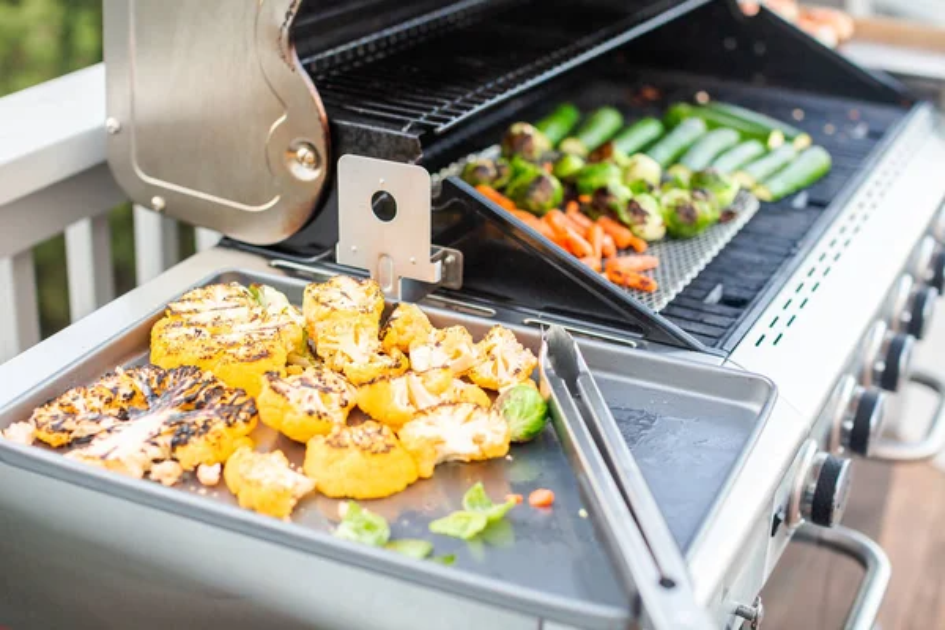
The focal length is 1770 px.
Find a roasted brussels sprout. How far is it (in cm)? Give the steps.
Pixel: (523, 411)
Edges: (514, 388), (533, 438)
Size in pixels = √((533 - 514)² + (438 - 388)²) = 53 px
Real size ≈ 3.6 cm
Depth = focal length · real size / size in pixels = 1770 · 3.6 / 53 = 120.2 cm
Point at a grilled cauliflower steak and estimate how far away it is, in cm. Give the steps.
Pixel: (174, 426)
Edges: (70, 457), (251, 399)
Size in pixels = √((251 - 70)² + (457 - 399)²) = 190 px
Real size ≈ 12.5 cm
Depth = focal length · real size / size in pixels = 1770 · 12.5 / 190 = 116.4 cm
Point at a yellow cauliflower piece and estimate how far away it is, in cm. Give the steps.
Pixel: (229, 333)
Edges: (151, 334), (303, 334)
Size in pixels = 303 - 151 = 152 px
Real size ≈ 10.8 cm
Depth = focal length · real size / size in pixels = 1770 · 10.8 / 152 = 125.8 cm
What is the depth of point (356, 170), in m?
1.330
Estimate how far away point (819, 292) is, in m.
1.472
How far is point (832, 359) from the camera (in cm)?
136.4
